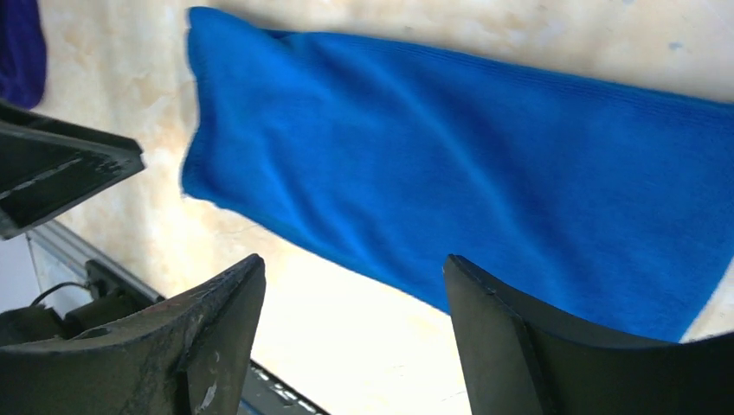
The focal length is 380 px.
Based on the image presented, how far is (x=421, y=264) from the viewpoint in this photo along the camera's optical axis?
0.778 ft

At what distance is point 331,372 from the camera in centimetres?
32.8

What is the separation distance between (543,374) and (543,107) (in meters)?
0.15

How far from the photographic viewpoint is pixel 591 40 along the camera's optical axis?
166 mm

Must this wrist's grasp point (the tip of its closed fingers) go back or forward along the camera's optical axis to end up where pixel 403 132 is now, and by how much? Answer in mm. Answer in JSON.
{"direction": "forward", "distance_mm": 71}

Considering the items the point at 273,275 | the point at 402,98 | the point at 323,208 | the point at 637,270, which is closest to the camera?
the point at 637,270

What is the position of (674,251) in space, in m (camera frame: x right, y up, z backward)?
(0.142, -0.019, -0.171)

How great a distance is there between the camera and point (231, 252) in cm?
35.1

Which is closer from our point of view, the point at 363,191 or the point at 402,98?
the point at 402,98

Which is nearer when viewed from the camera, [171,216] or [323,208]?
[323,208]

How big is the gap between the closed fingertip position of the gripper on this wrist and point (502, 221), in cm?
9.7

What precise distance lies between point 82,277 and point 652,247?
0.68 metres

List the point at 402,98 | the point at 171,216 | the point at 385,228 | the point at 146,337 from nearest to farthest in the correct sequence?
the point at 146,337 → the point at 402,98 → the point at 385,228 → the point at 171,216

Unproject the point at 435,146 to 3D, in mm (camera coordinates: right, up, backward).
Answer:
(39, 36, -213)

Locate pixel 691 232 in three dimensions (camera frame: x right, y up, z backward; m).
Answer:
(0.146, -0.010, -0.166)

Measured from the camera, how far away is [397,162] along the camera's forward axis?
22.7cm

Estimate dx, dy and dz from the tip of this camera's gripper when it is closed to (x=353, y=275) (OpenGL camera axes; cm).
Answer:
(-0.6, -2.9, -13.3)

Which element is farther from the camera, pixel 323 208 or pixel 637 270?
pixel 323 208

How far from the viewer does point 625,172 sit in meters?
0.17

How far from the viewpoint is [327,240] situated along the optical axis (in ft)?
0.89

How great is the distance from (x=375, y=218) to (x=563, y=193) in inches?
4.38

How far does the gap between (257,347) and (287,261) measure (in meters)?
0.12

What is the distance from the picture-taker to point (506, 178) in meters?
0.20

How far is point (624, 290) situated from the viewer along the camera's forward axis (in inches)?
7.26

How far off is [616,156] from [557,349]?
0.468 ft

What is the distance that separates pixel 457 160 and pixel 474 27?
0.07 m

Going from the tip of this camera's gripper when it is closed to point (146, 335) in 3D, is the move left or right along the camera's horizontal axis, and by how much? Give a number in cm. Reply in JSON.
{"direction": "left", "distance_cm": 3.8}
